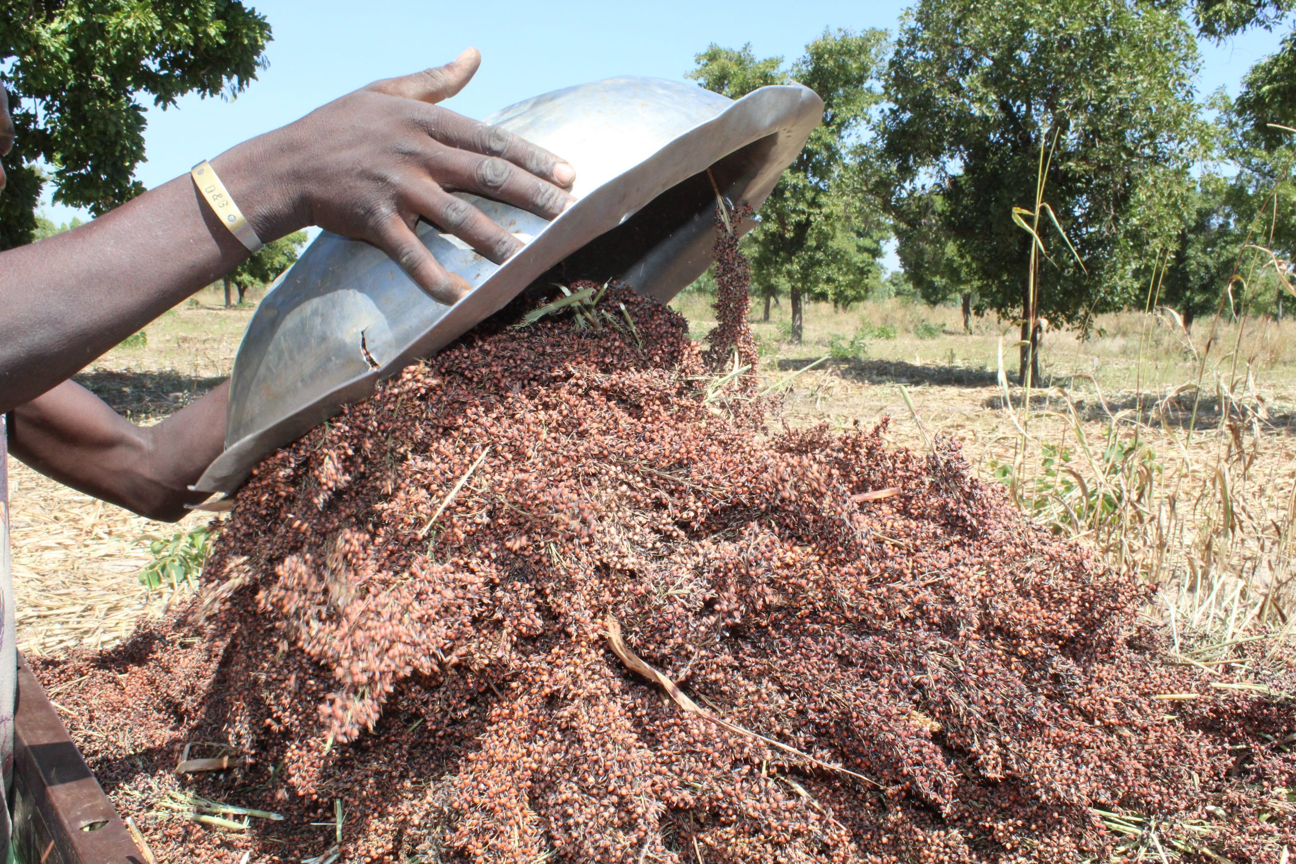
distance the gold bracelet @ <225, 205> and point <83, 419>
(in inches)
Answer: 13.0 inches.
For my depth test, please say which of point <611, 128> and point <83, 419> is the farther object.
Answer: Point <83, 419>.
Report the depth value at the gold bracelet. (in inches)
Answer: 21.7 inches.
